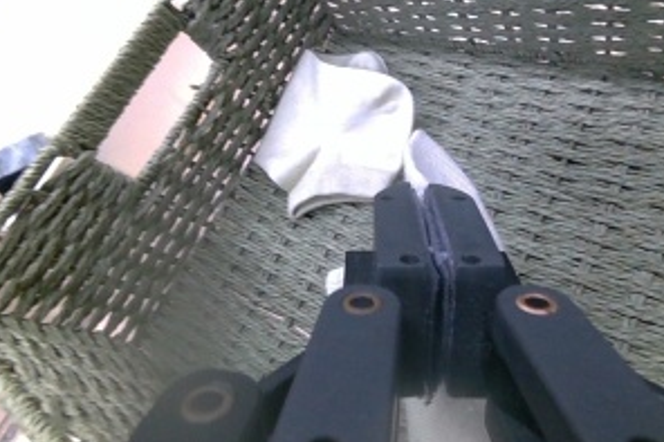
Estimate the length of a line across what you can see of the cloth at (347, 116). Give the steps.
Real span ≈ 11.1 cm
Edges: (303, 215), (377, 53)
Span in pixels = sqrt((377 - 303)^2 + (215 - 53)^2) = 178 px
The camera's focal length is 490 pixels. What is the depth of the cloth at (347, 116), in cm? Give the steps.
Distance from the camera = focal length * real span / span in pixels = 490 * 11.1 / 178 = 30.6 cm
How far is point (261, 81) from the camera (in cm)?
30.8
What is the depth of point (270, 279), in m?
0.279
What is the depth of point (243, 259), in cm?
29.0
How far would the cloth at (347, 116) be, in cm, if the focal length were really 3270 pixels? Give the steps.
Distance from the camera = focal length * real span / span in pixels = 3270 * 11.1 / 178 = 203.9 cm
